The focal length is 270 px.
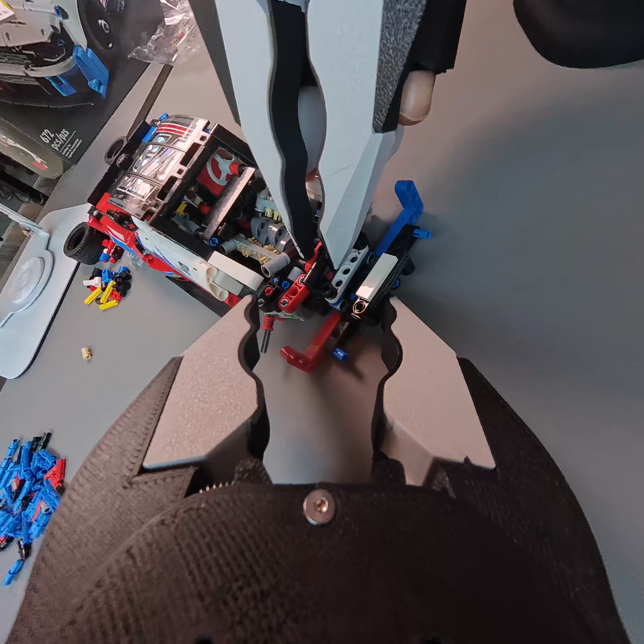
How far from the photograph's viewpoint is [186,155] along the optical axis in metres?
0.16

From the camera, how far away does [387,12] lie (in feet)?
0.23

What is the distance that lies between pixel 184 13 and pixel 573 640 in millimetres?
598

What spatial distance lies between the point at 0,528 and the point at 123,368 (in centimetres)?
15.5

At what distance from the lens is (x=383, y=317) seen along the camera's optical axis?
133 millimetres

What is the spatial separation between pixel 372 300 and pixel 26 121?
56.0 centimetres

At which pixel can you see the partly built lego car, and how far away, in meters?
(166, 195), 0.160 meters

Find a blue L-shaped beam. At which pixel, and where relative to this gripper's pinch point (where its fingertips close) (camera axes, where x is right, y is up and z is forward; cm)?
(404, 215), offset (4.8, 4.7, 0.4)

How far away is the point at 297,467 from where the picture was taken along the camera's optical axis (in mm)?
146

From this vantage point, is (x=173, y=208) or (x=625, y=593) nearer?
(x=625, y=593)

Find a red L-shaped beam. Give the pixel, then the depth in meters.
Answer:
[312, 349], 0.151 meters

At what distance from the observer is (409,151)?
0.18 m

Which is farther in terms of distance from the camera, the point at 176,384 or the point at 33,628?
the point at 176,384

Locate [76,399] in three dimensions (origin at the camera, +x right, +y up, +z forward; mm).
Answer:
(-218, -69, 240)

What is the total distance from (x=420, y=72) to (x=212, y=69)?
0.38m

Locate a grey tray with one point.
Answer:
(24, 289)

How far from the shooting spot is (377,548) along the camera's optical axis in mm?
45

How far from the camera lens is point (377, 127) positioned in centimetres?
8.7

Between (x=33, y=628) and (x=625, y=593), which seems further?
(x=625, y=593)

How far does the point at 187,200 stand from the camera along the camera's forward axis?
0.17 metres

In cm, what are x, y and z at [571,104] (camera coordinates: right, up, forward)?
(13.6, 11.9, 14.7)
